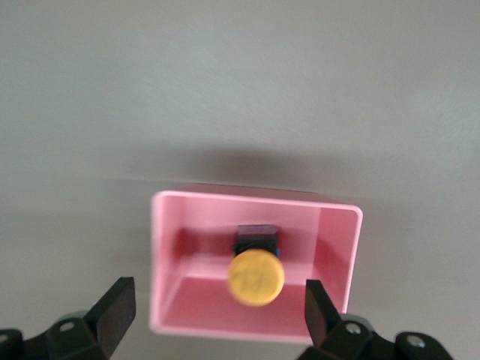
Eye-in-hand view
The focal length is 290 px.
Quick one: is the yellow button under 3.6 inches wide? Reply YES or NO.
YES.

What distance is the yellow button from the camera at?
Looking through the camera, the yellow button is about 7.8 inches away.

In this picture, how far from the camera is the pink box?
The distance from the camera to the pink box is 10.6 inches.

